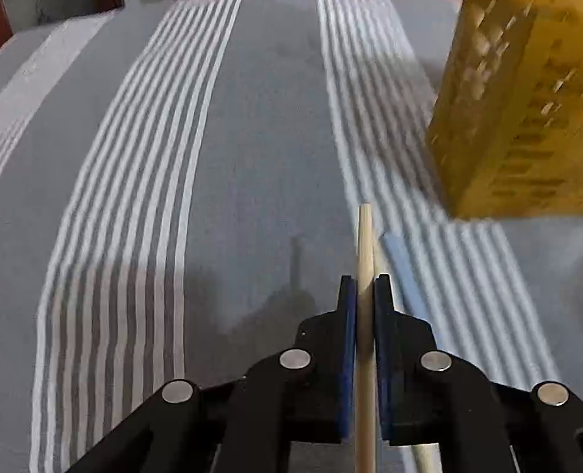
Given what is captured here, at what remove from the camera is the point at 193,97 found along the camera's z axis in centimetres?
27.1

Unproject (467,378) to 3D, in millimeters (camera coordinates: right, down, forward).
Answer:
(36, 31, 70)

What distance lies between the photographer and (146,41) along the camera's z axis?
0.332 m

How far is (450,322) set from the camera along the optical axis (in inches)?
6.56

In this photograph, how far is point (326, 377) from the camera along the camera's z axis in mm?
79

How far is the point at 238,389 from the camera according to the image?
0.075 meters

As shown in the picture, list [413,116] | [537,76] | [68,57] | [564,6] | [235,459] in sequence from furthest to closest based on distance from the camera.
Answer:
[68,57] > [413,116] > [564,6] > [537,76] > [235,459]

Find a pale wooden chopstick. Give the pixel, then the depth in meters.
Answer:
[365,417], 0.097 meters

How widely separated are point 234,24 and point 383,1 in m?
0.185

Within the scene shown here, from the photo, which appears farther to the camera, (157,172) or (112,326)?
(157,172)

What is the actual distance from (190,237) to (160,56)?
21.2 centimetres

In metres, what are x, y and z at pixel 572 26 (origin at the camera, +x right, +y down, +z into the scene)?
(0.108, -0.082, 0.099)

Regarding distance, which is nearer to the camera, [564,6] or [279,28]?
[564,6]

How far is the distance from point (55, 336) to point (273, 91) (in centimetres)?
22.4

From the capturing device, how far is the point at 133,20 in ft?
1.211

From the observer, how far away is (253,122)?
0.825ft

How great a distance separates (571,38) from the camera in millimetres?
104
